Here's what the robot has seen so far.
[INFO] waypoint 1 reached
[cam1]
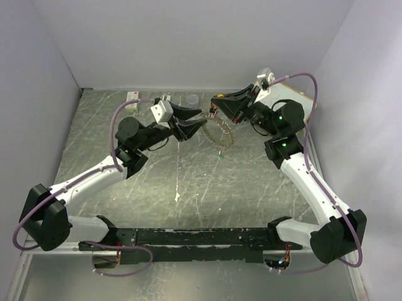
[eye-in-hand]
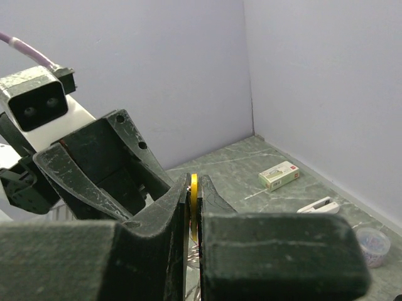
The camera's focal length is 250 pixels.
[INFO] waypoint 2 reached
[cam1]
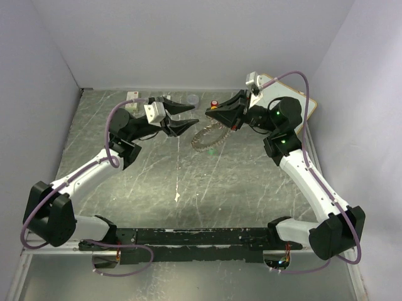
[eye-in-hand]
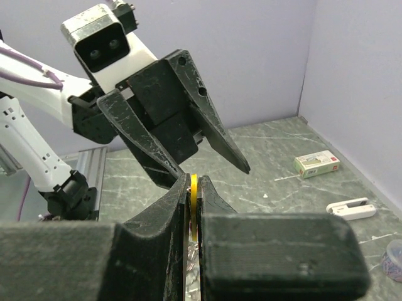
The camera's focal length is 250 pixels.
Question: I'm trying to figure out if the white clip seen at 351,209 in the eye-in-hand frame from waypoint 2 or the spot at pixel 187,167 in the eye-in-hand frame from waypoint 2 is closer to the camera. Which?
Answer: The white clip seen at 351,209 in the eye-in-hand frame from waypoint 2

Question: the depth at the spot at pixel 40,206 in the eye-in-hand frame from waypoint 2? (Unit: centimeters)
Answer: ~66.8 cm

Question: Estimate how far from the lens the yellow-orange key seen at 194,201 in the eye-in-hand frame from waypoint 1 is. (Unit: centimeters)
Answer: ~9.8 cm

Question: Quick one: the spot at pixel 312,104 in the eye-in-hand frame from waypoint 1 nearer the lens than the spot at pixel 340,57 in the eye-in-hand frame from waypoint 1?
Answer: No

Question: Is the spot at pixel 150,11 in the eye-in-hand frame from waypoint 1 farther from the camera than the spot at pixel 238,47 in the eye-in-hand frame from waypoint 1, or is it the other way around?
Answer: The spot at pixel 238,47 in the eye-in-hand frame from waypoint 1

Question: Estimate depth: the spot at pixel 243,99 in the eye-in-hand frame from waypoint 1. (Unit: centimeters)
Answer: ~94.0 cm

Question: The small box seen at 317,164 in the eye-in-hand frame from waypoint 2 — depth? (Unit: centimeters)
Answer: ~67.8 cm

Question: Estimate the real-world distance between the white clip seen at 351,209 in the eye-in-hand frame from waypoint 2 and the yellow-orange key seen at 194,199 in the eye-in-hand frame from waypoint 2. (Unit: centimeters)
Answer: ~59.4 cm

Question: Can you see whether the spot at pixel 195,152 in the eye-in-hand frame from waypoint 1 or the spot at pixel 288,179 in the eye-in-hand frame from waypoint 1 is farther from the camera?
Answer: The spot at pixel 195,152 in the eye-in-hand frame from waypoint 1

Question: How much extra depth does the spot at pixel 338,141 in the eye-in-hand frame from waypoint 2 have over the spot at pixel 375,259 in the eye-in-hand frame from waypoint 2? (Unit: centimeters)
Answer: ~27.4 cm

